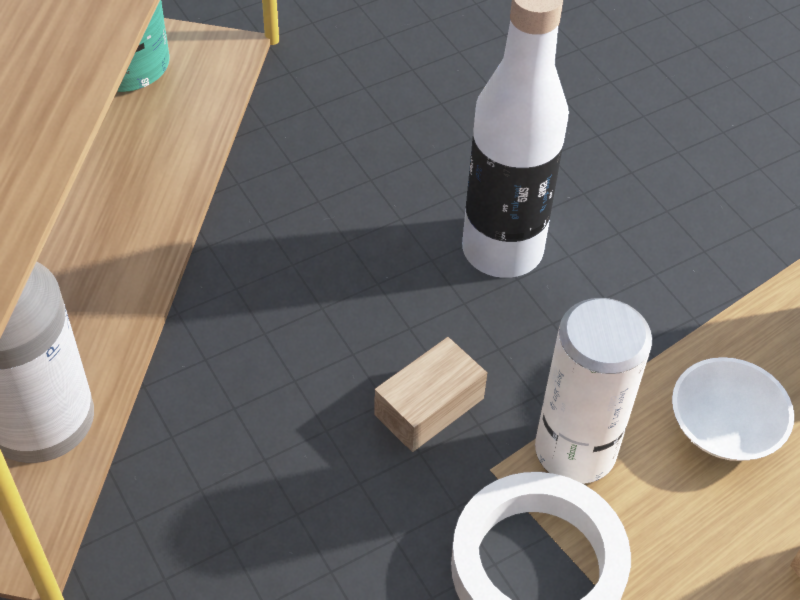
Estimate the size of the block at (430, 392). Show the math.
Actual span ≈ 7.2 cm
Edge pixels: (386, 426), (473, 360)
Apparent span = sqrt((473 - 386)^2 + (426 - 360)^2) = 109 px
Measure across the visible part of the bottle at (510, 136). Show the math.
Actual span ≈ 5.9 cm
Edge pixels: (473, 132), (563, 142)
Apparent span = sqrt((563 - 473)^2 + (142 - 132)^2) = 91 px
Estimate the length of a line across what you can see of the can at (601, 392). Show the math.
Actual span ≈ 5.1 cm
Edge pixels: (549, 376), (633, 402)
Apparent span = sqrt((633 - 549)^2 + (402 - 376)^2) = 88 px
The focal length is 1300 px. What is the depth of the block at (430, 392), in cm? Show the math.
Distance from the camera = focal length * actual span / apparent span = 1300 * 7.2 / 109 = 85.9 cm
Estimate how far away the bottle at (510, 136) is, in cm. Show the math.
Distance from the camera = focal length * actual span / apparent span = 1300 * 5.9 / 91 = 84.3 cm
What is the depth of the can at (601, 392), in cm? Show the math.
Distance from the camera = focal length * actual span / apparent span = 1300 * 5.1 / 88 = 75.3 cm
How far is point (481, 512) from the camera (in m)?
0.79
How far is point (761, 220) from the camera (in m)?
0.97
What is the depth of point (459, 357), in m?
0.85
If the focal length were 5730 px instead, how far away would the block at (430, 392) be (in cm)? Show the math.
Distance from the camera = focal length * actual span / apparent span = 5730 * 7.2 / 109 = 378.5 cm
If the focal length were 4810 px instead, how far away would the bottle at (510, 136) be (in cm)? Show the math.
Distance from the camera = focal length * actual span / apparent span = 4810 * 5.9 / 91 = 311.9 cm
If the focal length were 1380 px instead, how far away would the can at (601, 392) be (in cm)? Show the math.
Distance from the camera = focal length * actual span / apparent span = 1380 * 5.1 / 88 = 80.0 cm
